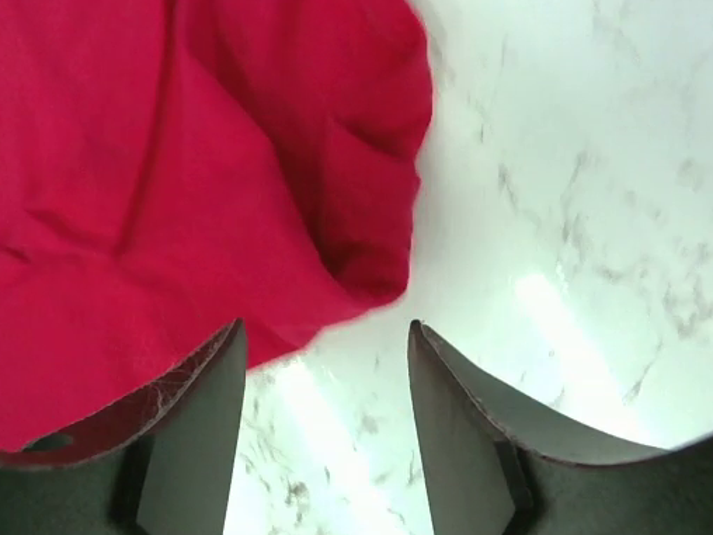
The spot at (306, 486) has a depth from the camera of 25.6 centimetres.
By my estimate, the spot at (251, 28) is 25.0 centimetres from the camera.
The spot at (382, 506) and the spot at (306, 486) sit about 3.6 centimetres from each other.
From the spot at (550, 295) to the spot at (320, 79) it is 13.8 centimetres.
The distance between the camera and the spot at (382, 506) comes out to 24.9 centimetres.
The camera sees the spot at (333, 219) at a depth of 24.1 centimetres.
